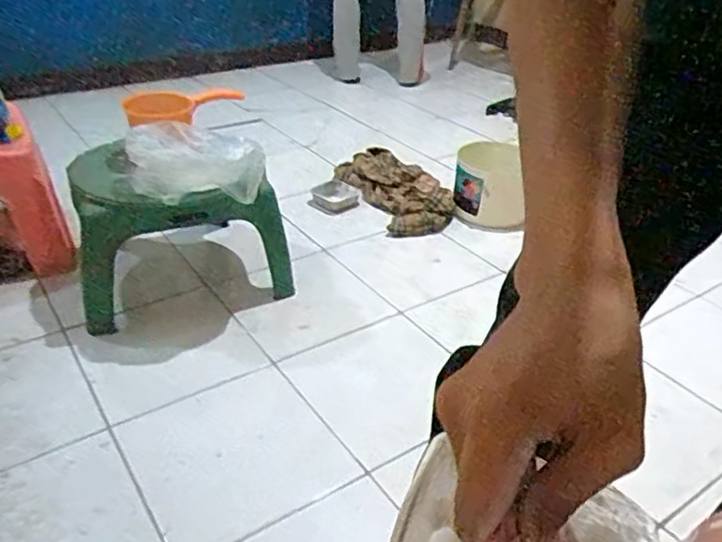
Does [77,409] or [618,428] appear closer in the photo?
[618,428]

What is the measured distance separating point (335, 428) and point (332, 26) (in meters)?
1.843

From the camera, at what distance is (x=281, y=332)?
118.1 centimetres

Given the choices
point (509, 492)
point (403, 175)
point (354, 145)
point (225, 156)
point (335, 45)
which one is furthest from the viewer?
point (335, 45)

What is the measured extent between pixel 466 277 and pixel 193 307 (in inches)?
23.29

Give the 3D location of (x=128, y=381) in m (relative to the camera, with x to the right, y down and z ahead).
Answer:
(-0.386, 0.184, 1.047)

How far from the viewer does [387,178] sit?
168.9cm

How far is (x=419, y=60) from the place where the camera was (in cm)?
260.7

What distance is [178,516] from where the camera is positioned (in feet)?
2.867

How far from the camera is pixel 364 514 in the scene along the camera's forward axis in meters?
0.870

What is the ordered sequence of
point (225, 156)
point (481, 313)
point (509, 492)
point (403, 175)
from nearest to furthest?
1. point (509, 492)
2. point (225, 156)
3. point (481, 313)
4. point (403, 175)

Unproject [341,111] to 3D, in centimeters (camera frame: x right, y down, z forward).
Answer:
(-7.1, -57.7, 230.2)

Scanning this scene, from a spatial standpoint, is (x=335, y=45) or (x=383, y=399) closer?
(x=383, y=399)

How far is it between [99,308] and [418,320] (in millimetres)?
604

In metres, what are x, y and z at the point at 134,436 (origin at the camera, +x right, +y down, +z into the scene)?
(-0.344, 0.251, 0.957)

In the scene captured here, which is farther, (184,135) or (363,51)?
(363,51)

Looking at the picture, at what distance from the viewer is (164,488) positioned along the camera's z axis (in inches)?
36.01

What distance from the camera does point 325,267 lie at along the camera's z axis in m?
1.327

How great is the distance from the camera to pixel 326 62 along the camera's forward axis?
243.8 cm

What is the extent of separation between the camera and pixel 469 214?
154.1 cm

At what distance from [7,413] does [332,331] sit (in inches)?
22.06

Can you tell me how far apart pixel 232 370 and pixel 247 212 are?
0.305 meters

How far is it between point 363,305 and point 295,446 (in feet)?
1.112
